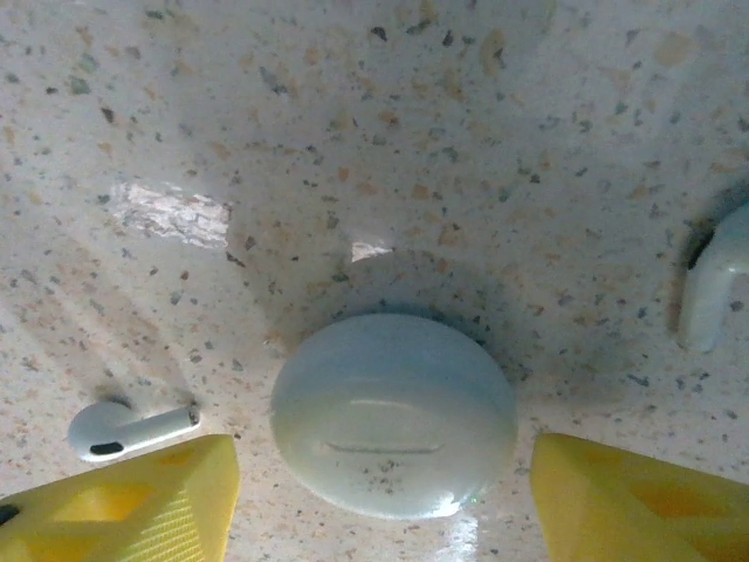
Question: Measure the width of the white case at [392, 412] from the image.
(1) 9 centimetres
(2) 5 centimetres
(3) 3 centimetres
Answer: (2) 5 centimetres

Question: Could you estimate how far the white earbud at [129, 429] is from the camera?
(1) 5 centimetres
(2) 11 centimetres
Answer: (2) 11 centimetres

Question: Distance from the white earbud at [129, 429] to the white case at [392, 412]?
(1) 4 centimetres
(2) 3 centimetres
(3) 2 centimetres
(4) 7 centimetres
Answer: (4) 7 centimetres

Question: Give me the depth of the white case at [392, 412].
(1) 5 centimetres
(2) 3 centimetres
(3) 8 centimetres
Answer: (3) 8 centimetres

